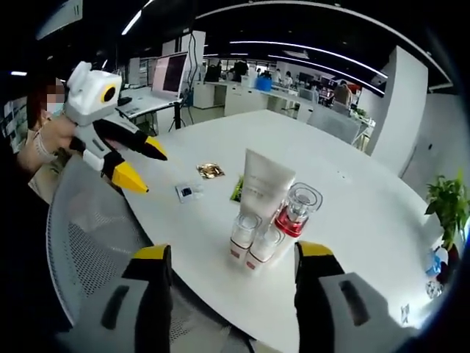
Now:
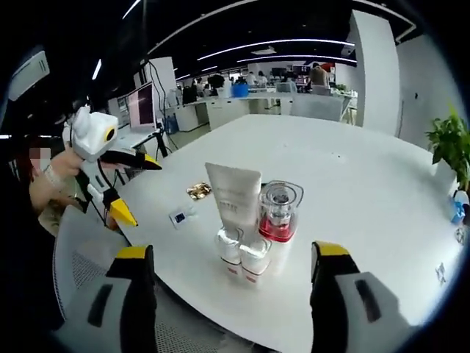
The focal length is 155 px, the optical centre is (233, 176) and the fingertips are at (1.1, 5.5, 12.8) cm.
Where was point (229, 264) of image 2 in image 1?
[236, 246]
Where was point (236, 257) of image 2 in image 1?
[247, 241]
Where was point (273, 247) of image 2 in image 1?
[285, 239]
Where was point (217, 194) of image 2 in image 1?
[248, 180]
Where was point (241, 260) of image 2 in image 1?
[251, 245]
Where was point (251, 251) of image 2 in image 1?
[265, 239]
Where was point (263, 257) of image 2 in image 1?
[274, 246]
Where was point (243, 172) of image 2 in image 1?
[280, 167]
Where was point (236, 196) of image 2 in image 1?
[265, 187]
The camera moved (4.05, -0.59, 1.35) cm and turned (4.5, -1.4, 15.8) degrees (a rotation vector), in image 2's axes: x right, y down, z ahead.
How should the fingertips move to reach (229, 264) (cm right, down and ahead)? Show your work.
In image 1: (236, 246)
Lens distortion: too large to triangulate
Depth by eye ≈ 16.7 cm
Right of the camera ≈ -0.5 cm
Down from the camera ≈ 10.7 cm
Offset = (right, down, depth) - fingertips = (-0.5, 10.7, 16.7) - (1.1, 5.5, 12.8) = (-1.6, 5.2, 3.9) cm
Between the fingers? no
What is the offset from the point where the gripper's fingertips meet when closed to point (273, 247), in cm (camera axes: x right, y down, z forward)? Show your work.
In image 1: (285, 239)
Lens distortion: too large to triangulate
Depth by eye ≈ 14.5 cm
Right of the camera ≈ 4.2 cm
Down from the camera ≈ 7.4 cm
Offset = (right, down, depth) - fingertips = (4.2, 7.4, 14.5) - (1.1, 5.5, 12.8) = (3.1, 1.9, 1.7) cm
Between the fingers? no
